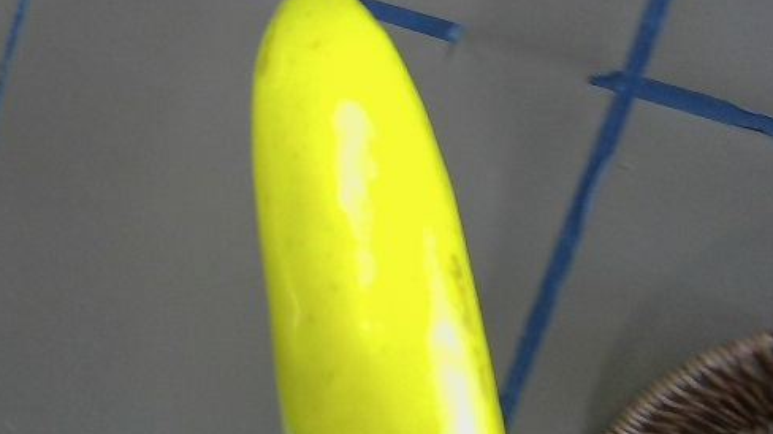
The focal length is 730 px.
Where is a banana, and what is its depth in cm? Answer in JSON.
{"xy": [395, 433], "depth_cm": 11.1}
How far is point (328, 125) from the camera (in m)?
0.12
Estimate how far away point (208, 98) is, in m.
0.46
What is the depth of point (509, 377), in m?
0.38
